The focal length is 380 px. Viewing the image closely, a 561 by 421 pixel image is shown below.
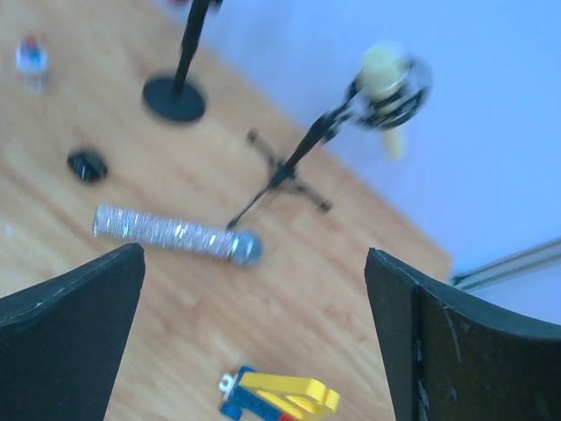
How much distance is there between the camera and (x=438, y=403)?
0.281ft

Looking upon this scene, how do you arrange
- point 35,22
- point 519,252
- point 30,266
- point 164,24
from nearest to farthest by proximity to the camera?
point 30,266 → point 35,22 → point 519,252 → point 164,24

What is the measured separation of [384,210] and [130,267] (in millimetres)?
670

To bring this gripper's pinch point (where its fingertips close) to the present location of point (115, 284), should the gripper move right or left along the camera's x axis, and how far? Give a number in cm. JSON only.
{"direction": "left", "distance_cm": 4.2}

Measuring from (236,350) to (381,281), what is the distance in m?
0.428

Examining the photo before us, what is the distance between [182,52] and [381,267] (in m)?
0.538

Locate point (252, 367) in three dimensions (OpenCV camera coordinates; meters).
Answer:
(-0.038, 0.212, 0.509)

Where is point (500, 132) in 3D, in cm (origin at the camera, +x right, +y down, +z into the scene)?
(32.9, -11.6, 57.0)

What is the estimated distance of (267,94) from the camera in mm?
750

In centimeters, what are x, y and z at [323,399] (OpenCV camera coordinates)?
(4.1, 17.8, 35.6)

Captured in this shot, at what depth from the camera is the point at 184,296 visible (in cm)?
51.2

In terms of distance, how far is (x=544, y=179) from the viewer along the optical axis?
0.580 m

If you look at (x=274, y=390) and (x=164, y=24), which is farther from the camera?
(x=164, y=24)

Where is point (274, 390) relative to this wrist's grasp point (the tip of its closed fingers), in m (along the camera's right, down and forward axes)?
(0.005, 0.174, 0.249)

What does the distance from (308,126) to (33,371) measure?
2.320 feet

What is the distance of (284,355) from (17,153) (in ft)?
1.523

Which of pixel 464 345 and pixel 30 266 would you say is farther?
pixel 30 266

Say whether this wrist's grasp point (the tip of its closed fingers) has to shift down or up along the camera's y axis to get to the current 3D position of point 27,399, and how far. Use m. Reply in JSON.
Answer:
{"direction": "down", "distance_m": 0.023}

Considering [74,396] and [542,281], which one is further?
[542,281]

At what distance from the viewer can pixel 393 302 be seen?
0.380 ft

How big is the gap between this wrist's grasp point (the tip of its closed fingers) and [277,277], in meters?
0.444

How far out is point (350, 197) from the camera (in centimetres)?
72.5

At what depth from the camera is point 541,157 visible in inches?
22.11

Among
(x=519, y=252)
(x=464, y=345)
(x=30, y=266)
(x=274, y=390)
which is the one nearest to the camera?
(x=464, y=345)

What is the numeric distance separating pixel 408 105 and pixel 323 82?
10.11 inches

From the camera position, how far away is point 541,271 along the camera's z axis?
63.8 centimetres

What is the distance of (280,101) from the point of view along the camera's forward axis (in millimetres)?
745
